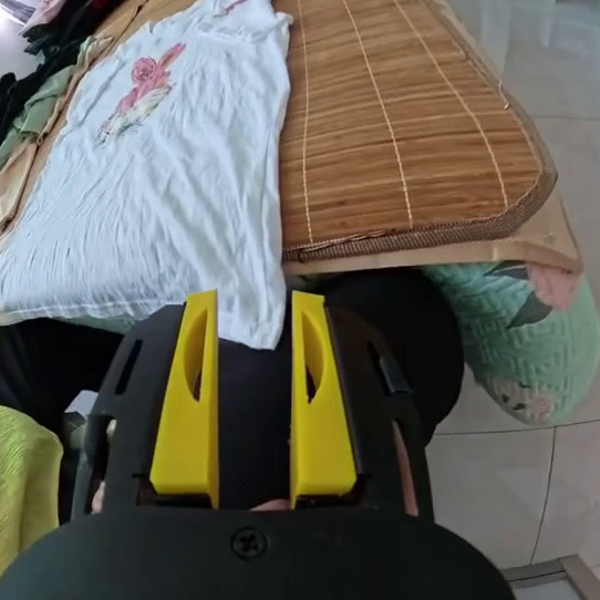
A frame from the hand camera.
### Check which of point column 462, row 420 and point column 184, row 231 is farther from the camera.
Point column 462, row 420.

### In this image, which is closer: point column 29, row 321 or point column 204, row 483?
Point column 204, row 483.

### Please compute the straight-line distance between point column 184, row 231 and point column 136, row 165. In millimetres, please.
About 172 mm.

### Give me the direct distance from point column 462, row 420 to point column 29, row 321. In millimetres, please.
About 937 mm.

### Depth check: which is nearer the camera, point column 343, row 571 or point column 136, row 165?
Point column 343, row 571.

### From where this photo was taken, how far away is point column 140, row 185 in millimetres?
About 294 mm.

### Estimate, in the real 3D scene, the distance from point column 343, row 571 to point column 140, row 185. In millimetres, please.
About 357 mm.

